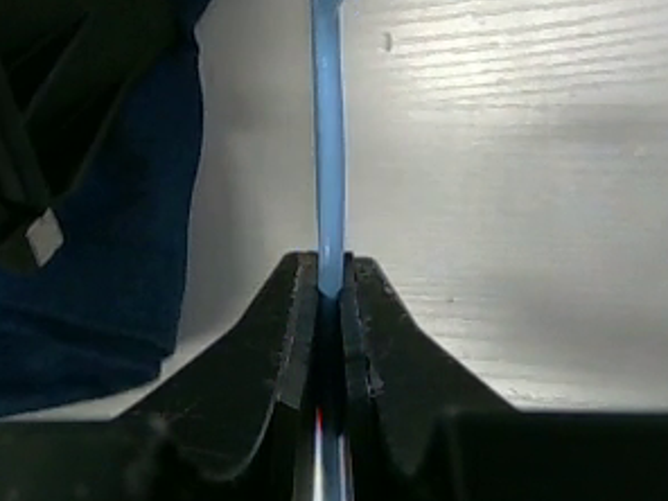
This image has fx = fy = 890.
Input: What depth does the camera see pixel (646, 109) at?
Output: Approx. 21.0 centimetres
Input: What depth does the camera see pixel (251, 280) at?
Output: Approx. 24.8 centimetres
Input: What depth does the camera see pixel (371, 7) at?
Output: Approx. 22.9 centimetres
Input: What depth does the camera see pixel (226, 5) at?
Output: Approx. 24.3 centimetres
